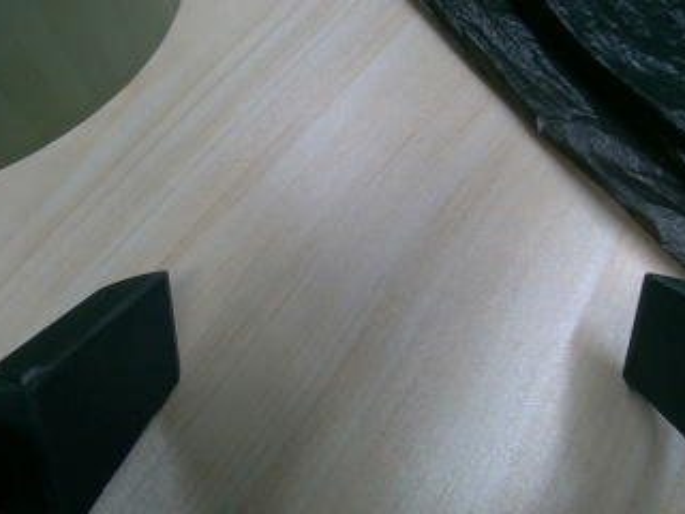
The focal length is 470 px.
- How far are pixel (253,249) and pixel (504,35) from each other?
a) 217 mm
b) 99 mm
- b) 99 mm
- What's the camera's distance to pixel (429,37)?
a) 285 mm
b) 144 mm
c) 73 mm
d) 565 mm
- b) 144 mm
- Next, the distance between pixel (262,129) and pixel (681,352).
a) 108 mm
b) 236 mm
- a) 108 mm
